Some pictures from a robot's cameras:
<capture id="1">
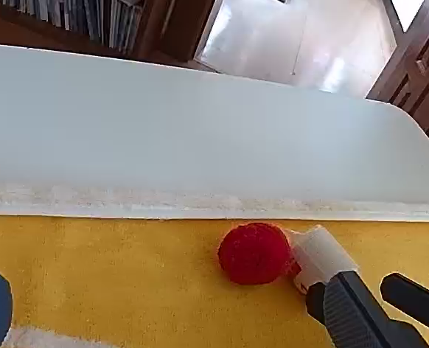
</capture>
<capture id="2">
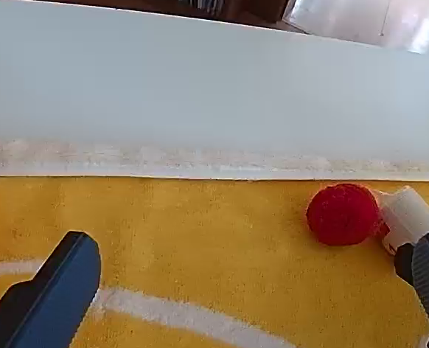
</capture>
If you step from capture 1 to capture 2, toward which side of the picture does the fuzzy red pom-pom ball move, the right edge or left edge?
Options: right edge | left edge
right edge
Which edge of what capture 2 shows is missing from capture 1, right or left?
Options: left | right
left
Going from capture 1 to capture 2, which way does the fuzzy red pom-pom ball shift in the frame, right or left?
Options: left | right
right
